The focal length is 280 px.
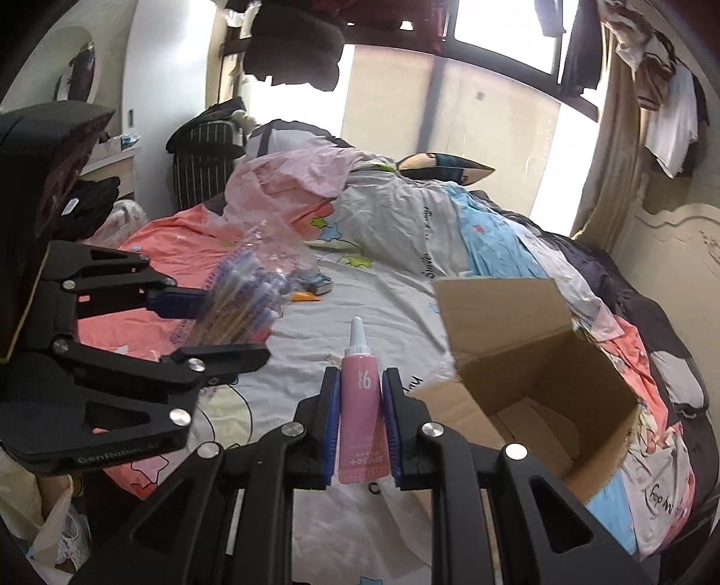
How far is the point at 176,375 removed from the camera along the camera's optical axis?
87mm

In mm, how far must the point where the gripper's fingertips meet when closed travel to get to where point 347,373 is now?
19

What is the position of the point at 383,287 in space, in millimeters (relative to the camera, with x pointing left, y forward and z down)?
(-47, 574, -41)

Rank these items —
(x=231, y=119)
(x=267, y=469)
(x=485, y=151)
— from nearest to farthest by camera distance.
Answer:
(x=267, y=469) → (x=231, y=119) → (x=485, y=151)

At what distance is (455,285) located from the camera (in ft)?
0.838

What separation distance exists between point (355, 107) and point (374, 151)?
27.2 centimetres

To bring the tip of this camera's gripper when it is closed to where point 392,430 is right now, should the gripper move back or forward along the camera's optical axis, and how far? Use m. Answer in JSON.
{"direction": "back", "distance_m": 0.047}

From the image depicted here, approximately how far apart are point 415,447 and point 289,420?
289 millimetres

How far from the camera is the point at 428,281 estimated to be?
62.8cm

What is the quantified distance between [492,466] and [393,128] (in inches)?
59.98

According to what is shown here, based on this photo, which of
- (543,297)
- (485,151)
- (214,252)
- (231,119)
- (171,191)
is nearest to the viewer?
(543,297)

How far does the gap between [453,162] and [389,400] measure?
1.051 metres

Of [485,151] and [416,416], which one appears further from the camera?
[485,151]

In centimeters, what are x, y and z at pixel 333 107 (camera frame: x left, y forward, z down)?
(14.5, 118.9, -106.7)

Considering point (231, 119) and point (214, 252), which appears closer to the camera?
point (214, 252)

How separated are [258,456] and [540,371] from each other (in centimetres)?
39.6

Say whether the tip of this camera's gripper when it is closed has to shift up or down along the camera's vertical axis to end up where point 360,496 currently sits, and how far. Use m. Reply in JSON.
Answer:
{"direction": "down", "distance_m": 0.174}

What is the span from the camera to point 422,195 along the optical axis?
0.690m

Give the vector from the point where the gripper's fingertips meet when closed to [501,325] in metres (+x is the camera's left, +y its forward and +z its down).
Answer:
(-0.142, 0.125, -0.019)

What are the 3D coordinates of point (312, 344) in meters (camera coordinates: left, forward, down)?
(0.077, 0.428, 0.059)

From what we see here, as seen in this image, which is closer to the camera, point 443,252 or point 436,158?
point 443,252

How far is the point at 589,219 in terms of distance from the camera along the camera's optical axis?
41.86 inches

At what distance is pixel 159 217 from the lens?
1020 mm

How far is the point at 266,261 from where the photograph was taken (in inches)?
5.08

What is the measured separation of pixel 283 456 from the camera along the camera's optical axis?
67mm

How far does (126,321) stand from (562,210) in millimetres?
1901

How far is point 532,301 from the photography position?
28.4 cm
